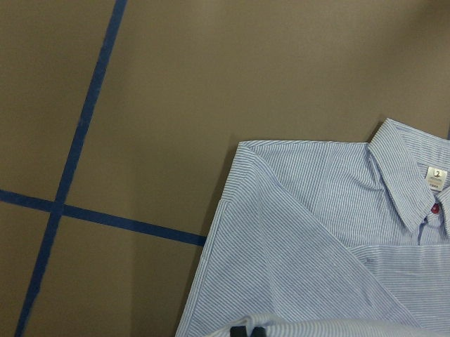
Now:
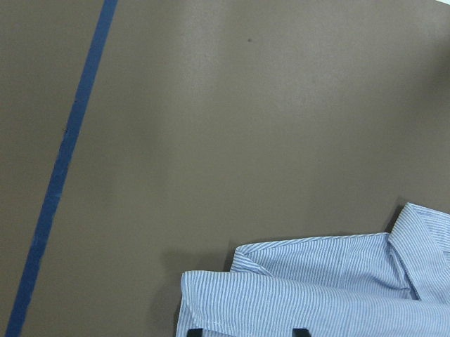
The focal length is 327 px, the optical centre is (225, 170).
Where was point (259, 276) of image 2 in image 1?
[254, 160]
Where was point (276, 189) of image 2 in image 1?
[273, 98]
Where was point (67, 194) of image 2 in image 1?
[104, 88]
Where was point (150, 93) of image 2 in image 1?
[171, 12]
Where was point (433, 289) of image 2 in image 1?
[405, 193]
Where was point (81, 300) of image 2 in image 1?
[115, 171]
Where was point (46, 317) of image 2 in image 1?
[88, 181]
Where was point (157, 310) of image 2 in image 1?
[172, 184]
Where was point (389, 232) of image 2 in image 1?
[369, 141]
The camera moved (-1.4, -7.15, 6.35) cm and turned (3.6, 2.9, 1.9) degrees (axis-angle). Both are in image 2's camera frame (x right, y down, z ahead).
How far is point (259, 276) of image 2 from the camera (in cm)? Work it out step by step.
Match in image 1: (254, 160)
Lens distortion: small
Without the rotation = (254, 160) rotated by (-3.6, -2.9, -1.9) degrees = (237, 180)
Disparity in y = 180 - 276 = -96 px
Pixels from centre = 180 - 170 = 10 px
Depth = (focal length * move down - pixels from centre * move ahead) / disparity = (327 * (-7.15) - 10 * 6.35) / (-96) = (-2338.05 - 63.5) / (-96) = -2401.55 / (-96) = 25.0 cm
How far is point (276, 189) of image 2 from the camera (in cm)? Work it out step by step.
Match in image 1: (273, 98)
Lens distortion: small
Without the rotation = (273, 98) rotated by (-3.6, -2.9, -1.9) degrees = (254, 118)
Disparity in y = 118 - 189 = -71 px
Pixels from centre = 118 - 170 = -52 px
Depth = (focal length * move down - pixels from centre * move ahead) / disparity = (327 * (-7.15) - (-52) * 6.35) / (-71) = (-2338.05 - (-330.2)) / (-71) = -2007.85 / (-71) = 28.3 cm
